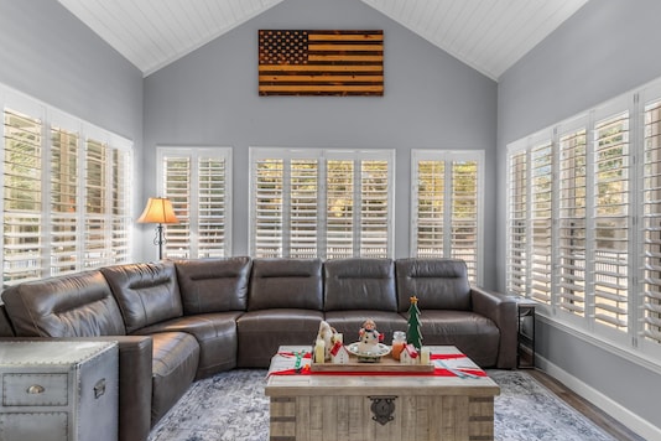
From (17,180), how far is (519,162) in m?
4.56

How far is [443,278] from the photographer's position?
14.3 ft

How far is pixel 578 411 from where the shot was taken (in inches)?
113

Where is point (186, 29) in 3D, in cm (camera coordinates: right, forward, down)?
(-160, 446, -211)

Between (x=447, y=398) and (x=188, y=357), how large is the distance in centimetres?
191

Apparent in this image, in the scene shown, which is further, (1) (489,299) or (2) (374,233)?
(2) (374,233)

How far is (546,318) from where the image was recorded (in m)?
3.72

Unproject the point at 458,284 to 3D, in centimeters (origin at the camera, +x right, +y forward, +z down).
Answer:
(140, 431, 70)

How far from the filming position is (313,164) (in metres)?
4.85

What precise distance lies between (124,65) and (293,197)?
2.33 meters

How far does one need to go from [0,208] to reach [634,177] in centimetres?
426

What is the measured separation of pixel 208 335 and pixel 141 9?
3.11 m

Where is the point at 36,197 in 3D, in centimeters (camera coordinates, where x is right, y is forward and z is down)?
(-222, 299, -17)

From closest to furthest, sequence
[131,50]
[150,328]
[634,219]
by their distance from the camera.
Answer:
[634,219] → [150,328] → [131,50]

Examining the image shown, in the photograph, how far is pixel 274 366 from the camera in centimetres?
252

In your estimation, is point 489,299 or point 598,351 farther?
point 489,299

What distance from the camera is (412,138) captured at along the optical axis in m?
4.89

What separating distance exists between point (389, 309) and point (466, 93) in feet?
9.13

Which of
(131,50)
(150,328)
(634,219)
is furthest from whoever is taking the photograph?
(131,50)

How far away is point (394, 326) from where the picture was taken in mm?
3659

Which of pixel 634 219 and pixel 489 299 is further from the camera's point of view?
pixel 489 299

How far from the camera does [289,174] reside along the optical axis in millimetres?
4844

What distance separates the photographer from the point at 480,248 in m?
4.87
